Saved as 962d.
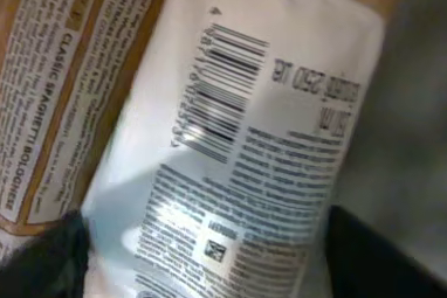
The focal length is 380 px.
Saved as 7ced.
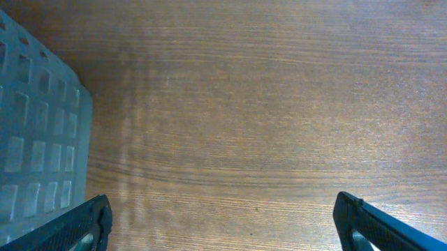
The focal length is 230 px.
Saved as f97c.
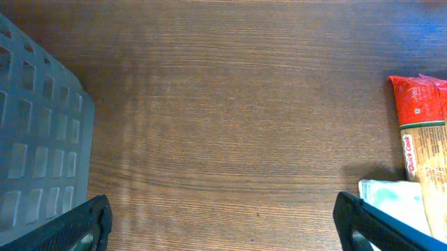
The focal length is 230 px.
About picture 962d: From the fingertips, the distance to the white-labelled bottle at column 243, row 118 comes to 3.8cm.
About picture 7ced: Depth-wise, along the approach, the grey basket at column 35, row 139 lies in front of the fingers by 10.4cm.
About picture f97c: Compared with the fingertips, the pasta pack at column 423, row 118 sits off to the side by 22.6cm to the right.
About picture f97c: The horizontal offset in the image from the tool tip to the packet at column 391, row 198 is 17.7cm to the right.
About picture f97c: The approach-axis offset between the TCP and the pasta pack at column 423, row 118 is 16.3cm.
